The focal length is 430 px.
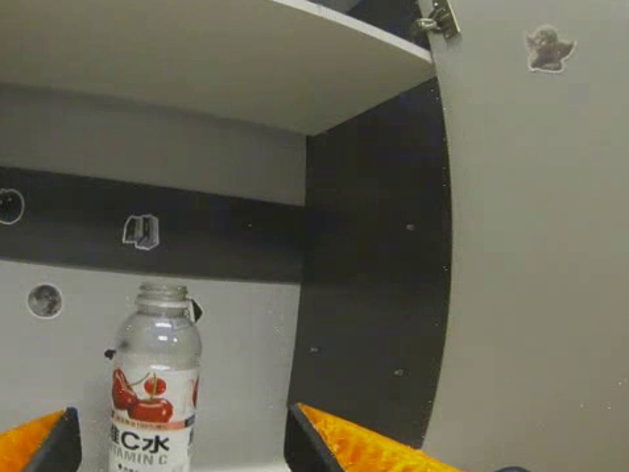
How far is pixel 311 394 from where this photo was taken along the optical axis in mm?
496

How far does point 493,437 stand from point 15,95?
604 mm

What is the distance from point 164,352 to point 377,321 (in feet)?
0.791

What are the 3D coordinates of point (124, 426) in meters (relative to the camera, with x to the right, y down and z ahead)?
(-0.116, 0.147, 0.232)

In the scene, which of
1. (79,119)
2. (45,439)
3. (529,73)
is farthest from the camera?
(79,119)

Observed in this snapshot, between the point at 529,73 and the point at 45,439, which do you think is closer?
the point at 45,439

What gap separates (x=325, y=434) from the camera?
0.130m

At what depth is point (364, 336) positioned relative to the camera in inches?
17.17

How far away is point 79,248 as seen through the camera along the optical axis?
40.1 centimetres

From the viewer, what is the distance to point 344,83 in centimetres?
42.1

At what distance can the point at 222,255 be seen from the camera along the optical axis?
0.494 meters

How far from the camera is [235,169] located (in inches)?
20.14

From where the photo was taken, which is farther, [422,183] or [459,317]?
[422,183]

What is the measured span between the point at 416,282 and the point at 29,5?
43.8cm

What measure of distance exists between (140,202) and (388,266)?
28.2cm

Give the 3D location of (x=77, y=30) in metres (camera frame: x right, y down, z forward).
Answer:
(-0.194, -0.209, 0.285)

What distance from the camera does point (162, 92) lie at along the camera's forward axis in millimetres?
430

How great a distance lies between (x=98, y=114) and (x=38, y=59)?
0.356ft

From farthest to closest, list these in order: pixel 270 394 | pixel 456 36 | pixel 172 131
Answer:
pixel 270 394, pixel 172 131, pixel 456 36

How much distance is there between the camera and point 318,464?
114 millimetres

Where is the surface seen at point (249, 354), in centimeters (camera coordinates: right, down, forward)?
(-7.6, 17.1, 51.3)

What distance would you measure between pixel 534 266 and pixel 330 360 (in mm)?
279
